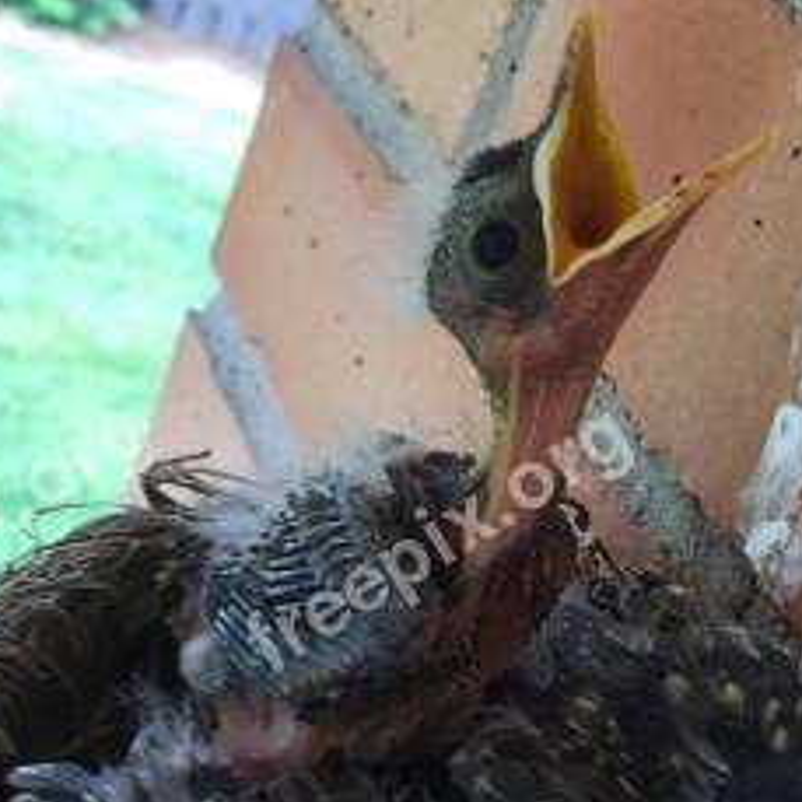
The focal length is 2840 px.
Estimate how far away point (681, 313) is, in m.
0.457
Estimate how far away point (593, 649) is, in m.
0.410
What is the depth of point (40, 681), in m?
0.412
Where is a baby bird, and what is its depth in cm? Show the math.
Position in the image: (443, 523)
Edge pixels: (267, 775), (590, 26)
Size in the image = sqrt((590 - 267)^2 + (775 - 26)^2) = 816 px
Actual size: about 11.4 cm
Depth = focal length * actual size / size in the image = 2840 * 11.4 / 816 = 39.7 cm
